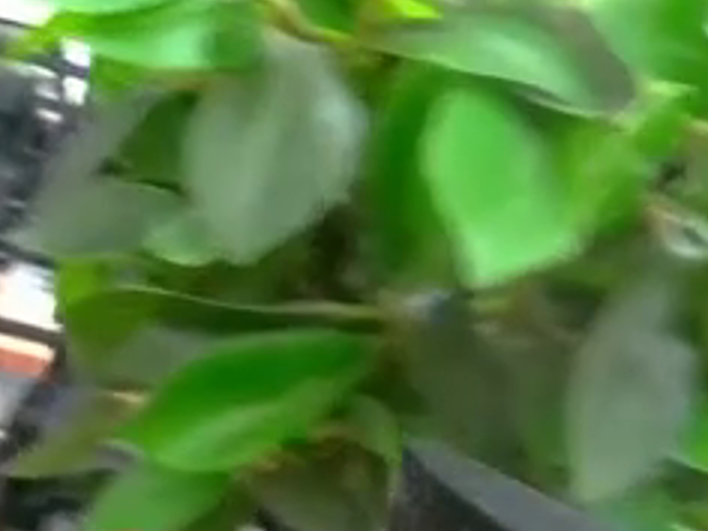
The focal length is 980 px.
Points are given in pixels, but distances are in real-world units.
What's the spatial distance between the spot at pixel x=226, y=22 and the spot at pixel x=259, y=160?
4.4 centimeters
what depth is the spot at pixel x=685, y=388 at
21.7 centimeters
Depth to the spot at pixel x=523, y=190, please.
19.2 centimeters
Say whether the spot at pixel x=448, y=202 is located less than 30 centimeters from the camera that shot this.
Yep
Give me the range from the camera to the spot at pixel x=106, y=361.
21.8 centimeters
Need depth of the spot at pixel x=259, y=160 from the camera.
20.0 centimeters
